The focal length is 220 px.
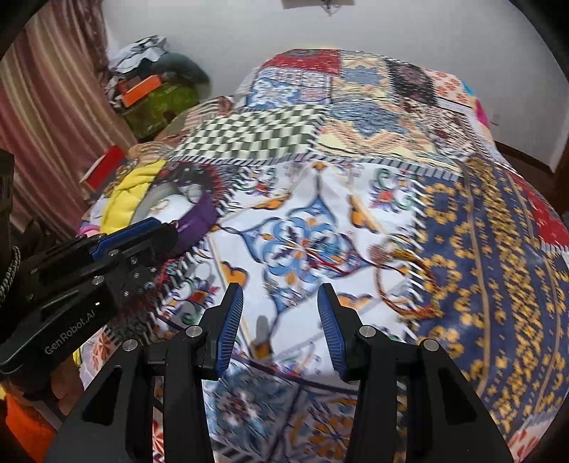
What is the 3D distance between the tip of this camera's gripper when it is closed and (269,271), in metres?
0.05

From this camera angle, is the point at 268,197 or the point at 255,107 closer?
the point at 268,197

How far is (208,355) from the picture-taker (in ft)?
0.21

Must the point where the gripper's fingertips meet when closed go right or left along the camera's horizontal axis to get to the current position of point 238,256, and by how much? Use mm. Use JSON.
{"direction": "left", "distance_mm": 36}

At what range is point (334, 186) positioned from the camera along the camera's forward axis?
0.658 feet

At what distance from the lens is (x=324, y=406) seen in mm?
111

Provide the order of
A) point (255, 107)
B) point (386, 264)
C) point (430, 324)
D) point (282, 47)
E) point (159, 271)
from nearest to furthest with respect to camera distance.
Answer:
point (430, 324) < point (386, 264) < point (159, 271) < point (255, 107) < point (282, 47)

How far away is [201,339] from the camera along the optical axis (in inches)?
2.79

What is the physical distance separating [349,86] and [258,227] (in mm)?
495

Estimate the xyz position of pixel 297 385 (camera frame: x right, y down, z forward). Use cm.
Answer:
(1.3, 10.0, 12.3)

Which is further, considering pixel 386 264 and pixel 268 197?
pixel 268 197

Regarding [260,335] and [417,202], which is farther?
[417,202]

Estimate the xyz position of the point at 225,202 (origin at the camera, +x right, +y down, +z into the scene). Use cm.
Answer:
(-5.8, -3.8, 24.0)

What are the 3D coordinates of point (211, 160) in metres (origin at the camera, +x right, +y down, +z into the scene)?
(-0.095, -0.108, 0.293)

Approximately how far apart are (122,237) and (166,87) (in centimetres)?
157.9

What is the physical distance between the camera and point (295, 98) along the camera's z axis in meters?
0.49

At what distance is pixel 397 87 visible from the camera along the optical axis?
42.8 cm

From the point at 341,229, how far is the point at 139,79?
161.6 cm

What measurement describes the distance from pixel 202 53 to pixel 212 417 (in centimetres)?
182.5

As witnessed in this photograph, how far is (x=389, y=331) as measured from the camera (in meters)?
0.13

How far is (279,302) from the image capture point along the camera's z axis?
163 millimetres

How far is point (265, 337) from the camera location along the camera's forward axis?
0.487ft

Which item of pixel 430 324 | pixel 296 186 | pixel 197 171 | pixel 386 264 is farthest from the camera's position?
pixel 197 171

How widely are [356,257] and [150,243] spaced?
156 millimetres

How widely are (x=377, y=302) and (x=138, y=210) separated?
0.27m

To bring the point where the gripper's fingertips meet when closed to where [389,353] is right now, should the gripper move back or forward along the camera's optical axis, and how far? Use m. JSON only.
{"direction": "back", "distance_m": 0.069}

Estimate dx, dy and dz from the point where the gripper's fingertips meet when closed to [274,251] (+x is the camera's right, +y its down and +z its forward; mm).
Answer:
(-4, -23, 59)
